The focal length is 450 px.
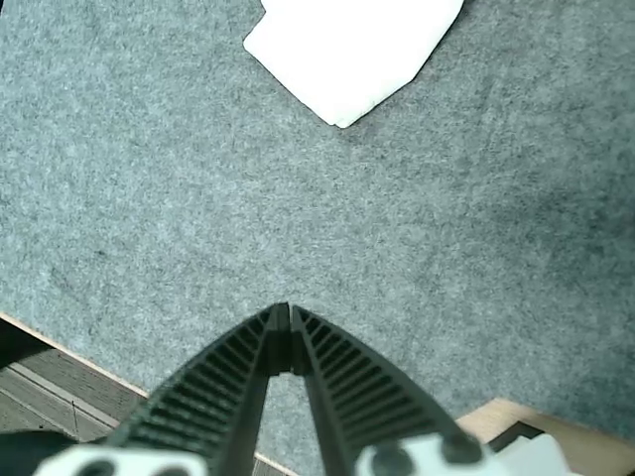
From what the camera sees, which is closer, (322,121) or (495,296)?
(495,296)

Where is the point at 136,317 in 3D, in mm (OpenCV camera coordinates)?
(-123, 54, 309)

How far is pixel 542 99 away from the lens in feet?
0.749

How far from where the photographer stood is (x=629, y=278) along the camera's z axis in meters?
0.215

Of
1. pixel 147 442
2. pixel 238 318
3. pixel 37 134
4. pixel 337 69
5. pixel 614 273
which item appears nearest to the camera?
pixel 147 442

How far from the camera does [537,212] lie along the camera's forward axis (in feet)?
0.748

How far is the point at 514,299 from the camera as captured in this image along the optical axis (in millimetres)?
231

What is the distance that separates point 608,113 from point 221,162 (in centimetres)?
21.5

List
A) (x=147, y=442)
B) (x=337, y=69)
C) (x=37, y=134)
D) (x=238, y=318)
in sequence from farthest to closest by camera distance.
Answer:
(x=37, y=134) > (x=238, y=318) > (x=337, y=69) > (x=147, y=442)

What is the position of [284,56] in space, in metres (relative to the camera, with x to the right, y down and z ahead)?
(-0.018, -0.108, 0.265)

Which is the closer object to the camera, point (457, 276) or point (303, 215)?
point (457, 276)

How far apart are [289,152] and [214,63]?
80mm

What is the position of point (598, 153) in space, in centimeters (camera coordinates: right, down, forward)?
(13.9, -4.2, 22.0)

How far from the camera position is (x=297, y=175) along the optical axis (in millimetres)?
272

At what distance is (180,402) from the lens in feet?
0.291

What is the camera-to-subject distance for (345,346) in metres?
0.106

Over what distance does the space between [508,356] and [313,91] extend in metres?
0.180

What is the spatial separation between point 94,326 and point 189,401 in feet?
0.875

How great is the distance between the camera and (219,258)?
289 millimetres

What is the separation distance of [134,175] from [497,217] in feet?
0.773

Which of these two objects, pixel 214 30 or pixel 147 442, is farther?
pixel 214 30

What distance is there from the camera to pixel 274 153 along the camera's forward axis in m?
0.277

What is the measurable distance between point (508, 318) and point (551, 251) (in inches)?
1.58
